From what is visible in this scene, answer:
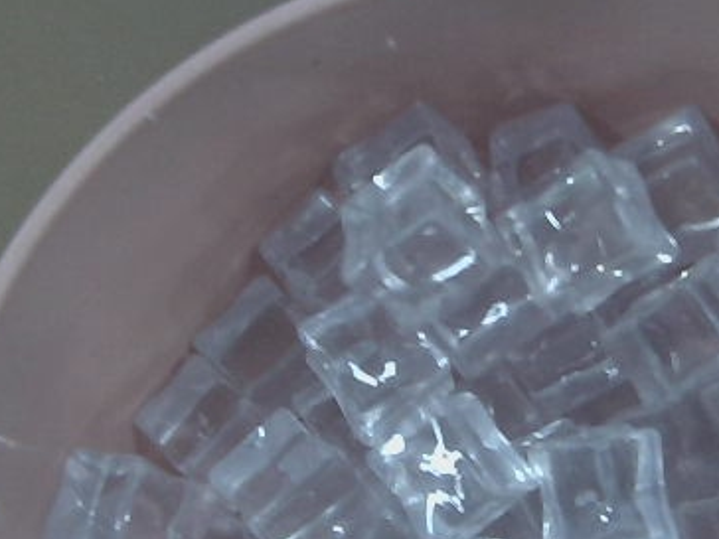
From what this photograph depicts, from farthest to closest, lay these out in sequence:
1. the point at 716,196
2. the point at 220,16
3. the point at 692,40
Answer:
the point at 220,16
the point at 716,196
the point at 692,40

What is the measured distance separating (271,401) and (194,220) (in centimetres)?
4.1

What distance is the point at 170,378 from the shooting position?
0.20 m

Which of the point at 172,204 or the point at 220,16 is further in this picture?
the point at 220,16

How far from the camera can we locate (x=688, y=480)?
0.19 metres

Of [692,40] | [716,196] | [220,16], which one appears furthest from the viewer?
[220,16]

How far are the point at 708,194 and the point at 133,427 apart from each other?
5.16 inches

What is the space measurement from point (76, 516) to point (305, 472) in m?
0.05

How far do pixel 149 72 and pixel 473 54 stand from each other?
0.364 ft

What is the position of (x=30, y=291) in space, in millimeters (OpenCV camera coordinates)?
(-57, 4, 162)

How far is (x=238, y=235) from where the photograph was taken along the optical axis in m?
0.20

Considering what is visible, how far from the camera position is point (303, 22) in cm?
15.7

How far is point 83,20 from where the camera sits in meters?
0.26

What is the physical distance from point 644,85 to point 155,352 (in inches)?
4.56

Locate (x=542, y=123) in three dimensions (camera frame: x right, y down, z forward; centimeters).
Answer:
(4.0, -3.2, 20.0)

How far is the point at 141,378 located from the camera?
0.20 m

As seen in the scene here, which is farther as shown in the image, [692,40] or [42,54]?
[42,54]

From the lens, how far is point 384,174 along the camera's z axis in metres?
0.19

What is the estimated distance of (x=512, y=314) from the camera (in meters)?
0.19

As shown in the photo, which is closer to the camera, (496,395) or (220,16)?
(496,395)

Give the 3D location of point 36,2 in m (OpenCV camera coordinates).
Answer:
(-0.088, -0.073, 0.262)

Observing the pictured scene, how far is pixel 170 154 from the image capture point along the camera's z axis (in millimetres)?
169
